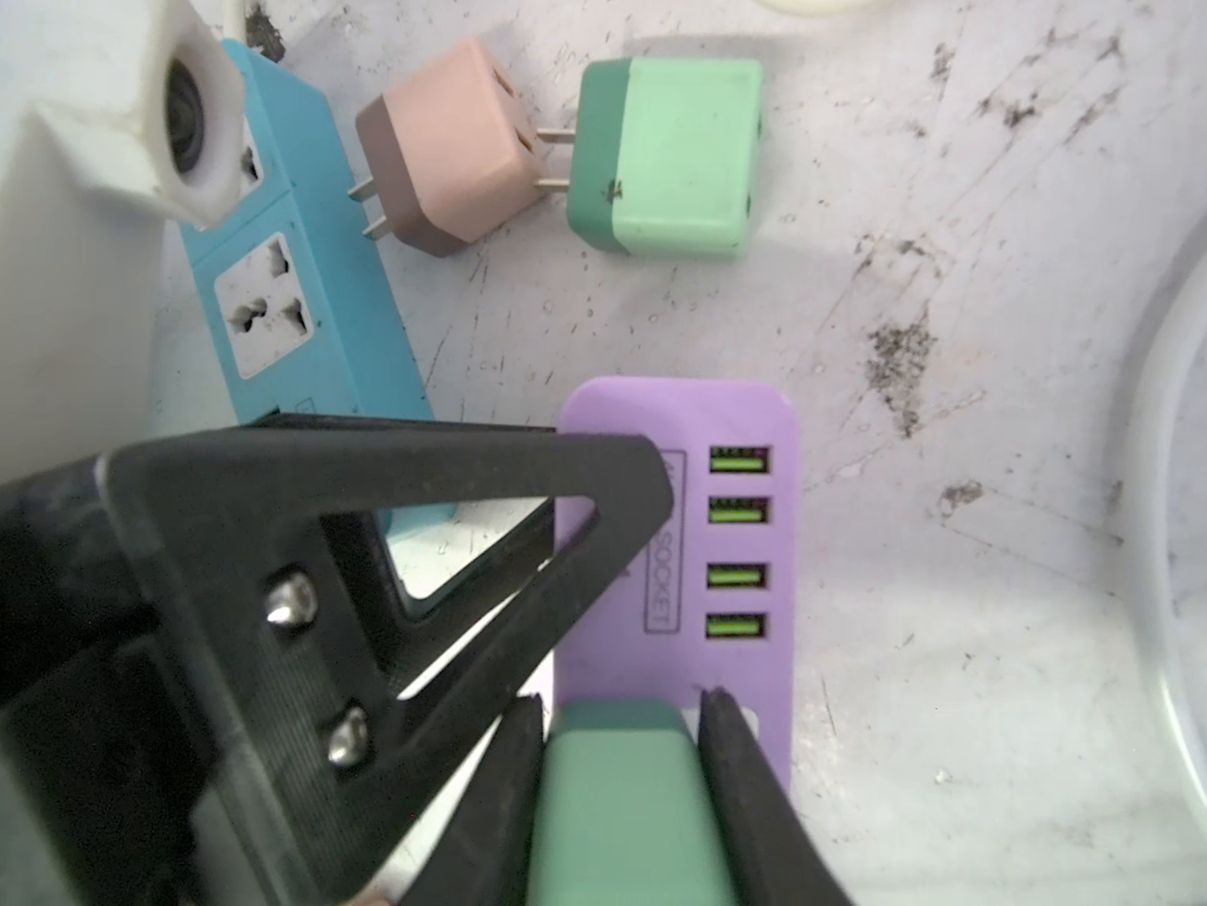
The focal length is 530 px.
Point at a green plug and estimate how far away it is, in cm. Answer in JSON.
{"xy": [669, 116], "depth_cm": 12.9}
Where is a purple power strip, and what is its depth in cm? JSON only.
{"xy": [638, 651], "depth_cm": 10.3}
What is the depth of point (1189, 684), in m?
0.12
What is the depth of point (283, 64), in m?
0.20
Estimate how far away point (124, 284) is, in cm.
9.7
